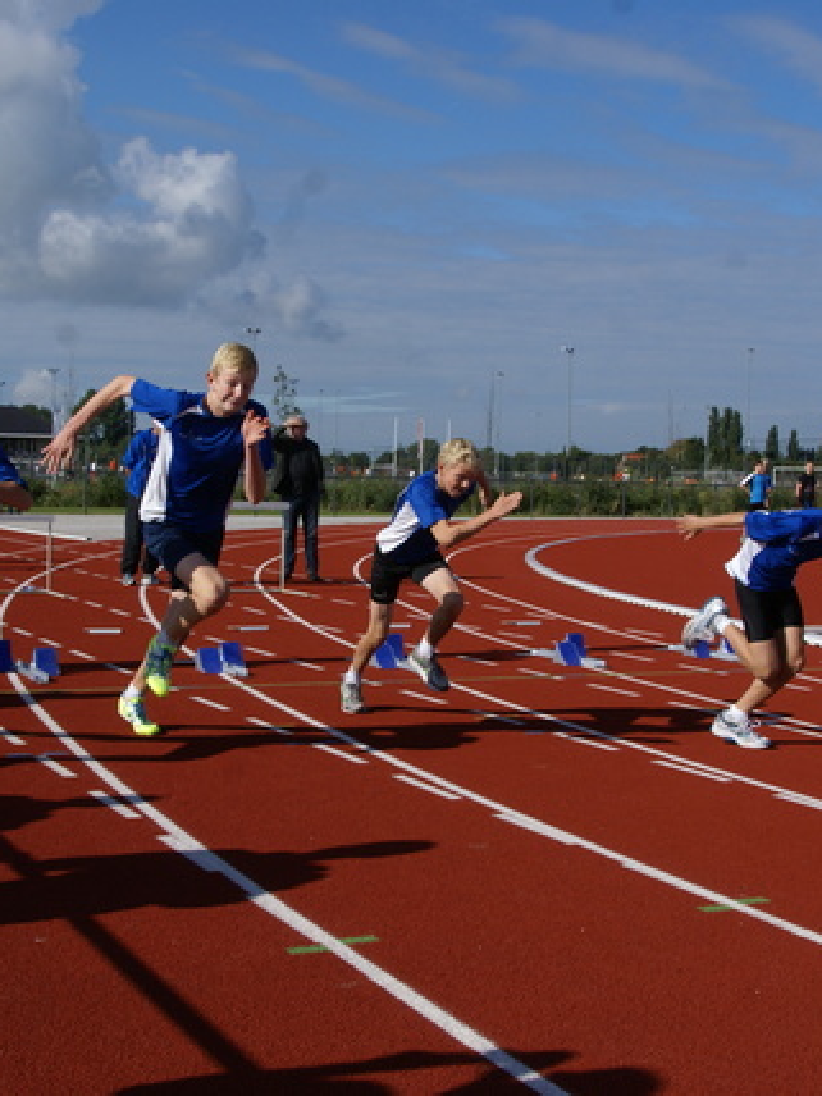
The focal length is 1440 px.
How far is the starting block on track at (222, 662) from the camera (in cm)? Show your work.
Opposite edges: (195, 656), (245, 661)
Actual span ≈ 36.7 cm
Apparent span = sqrt((245 - 195)^2 + (661 - 656)^2) = 50 px
Distance = focal length * actual span / apparent span = 1440 * 36.7 / 50 = 1057.0 cm
